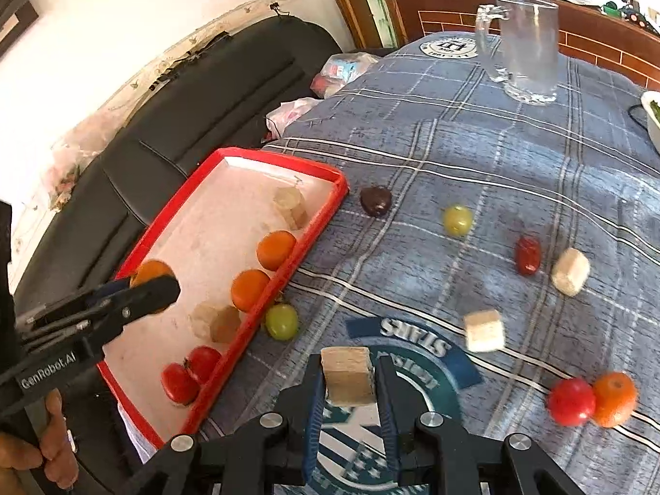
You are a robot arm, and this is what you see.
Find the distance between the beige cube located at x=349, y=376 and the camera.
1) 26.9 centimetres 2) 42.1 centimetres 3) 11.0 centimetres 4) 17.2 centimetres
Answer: 3
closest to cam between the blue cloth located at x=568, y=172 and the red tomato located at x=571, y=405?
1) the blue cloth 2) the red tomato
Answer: 2
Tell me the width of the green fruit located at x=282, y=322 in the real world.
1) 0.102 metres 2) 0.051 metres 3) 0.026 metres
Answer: 3
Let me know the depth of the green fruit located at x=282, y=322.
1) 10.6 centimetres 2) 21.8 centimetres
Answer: 2
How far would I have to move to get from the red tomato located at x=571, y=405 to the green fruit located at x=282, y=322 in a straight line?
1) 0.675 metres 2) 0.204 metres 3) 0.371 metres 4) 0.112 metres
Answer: 2
